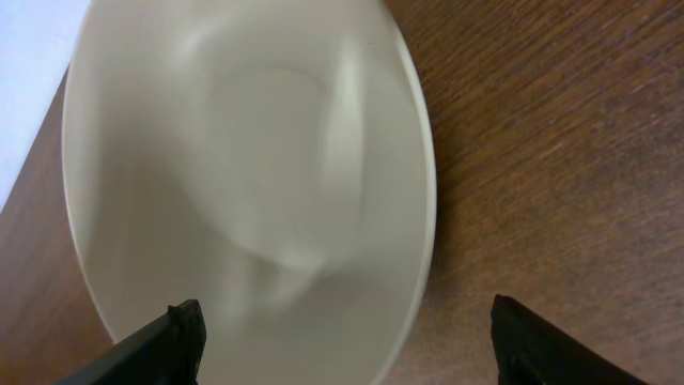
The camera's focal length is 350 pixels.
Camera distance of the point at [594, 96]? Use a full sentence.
Seen from the camera, the point at [594, 96] lies at a depth of 10.6 cm.
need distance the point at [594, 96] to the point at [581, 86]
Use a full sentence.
The point at [594, 96] and the point at [581, 86] sit about 0.5 cm from each other.
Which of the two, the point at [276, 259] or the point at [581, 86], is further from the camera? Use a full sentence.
Between the point at [276, 259] and the point at [581, 86], the object deeper in the scene is the point at [276, 259].
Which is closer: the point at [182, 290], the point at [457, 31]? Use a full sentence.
Measured from the camera, the closer of the point at [182, 290] and the point at [457, 31] is the point at [457, 31].
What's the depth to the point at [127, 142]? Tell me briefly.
The point at [127, 142] sits 19.2 cm from the camera.
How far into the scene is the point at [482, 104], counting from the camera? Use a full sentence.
Judging by eye, the point at [482, 104] is 12.2 cm from the camera.
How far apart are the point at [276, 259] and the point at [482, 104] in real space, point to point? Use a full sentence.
Measured in 3D, the distance from the point at [276, 259] to the point at [482, 104] is 12.0 cm.
